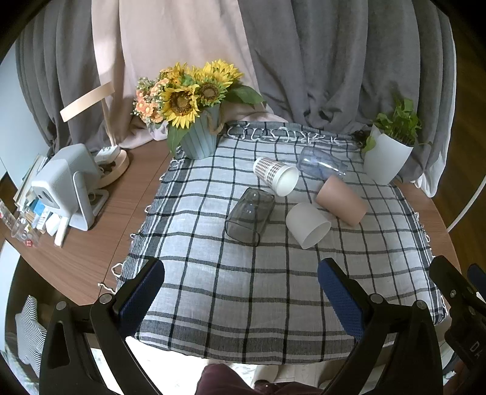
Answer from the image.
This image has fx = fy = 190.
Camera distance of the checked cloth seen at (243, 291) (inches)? approximately 11.0 in
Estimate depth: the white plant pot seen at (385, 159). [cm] approximately 38.3 cm
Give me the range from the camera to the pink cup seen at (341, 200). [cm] approximately 33.4 cm
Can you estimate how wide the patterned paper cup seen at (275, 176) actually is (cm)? approximately 6.0 cm
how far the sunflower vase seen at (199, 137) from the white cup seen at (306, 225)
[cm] approximately 34.6 cm
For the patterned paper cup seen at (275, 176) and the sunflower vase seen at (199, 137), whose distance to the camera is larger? the sunflower vase
